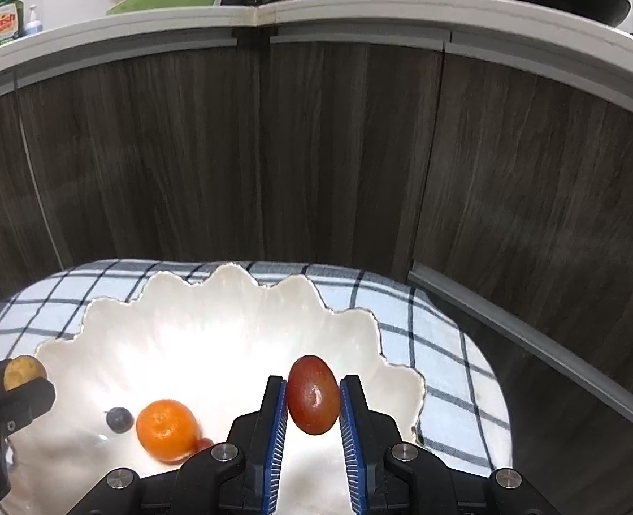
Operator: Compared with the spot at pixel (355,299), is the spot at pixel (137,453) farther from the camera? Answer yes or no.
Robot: No
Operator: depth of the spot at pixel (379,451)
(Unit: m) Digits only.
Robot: 0.074
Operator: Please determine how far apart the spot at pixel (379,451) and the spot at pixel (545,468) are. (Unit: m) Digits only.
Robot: 0.604
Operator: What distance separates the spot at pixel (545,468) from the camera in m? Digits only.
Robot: 0.423
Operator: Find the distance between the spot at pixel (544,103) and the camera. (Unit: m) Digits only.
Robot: 0.296
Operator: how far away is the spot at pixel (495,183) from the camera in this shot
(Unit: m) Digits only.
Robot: 0.381
